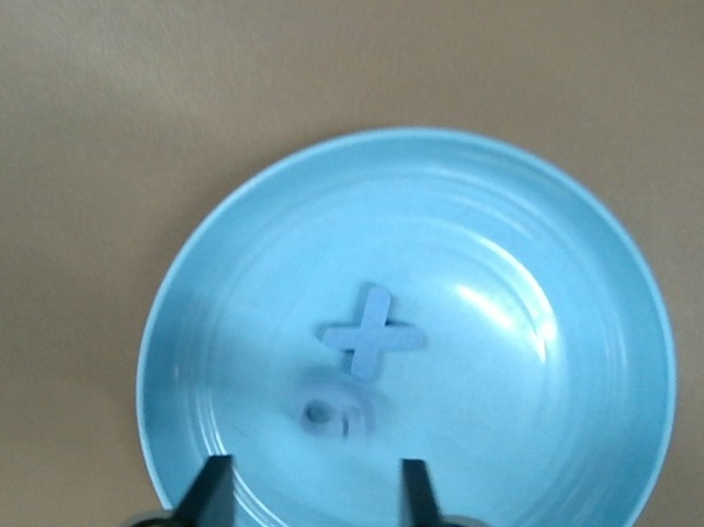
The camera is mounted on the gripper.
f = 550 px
Input: Under 10 inches from the camera, the plate at (530, 417)? Answer in JSON.
Output: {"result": true}
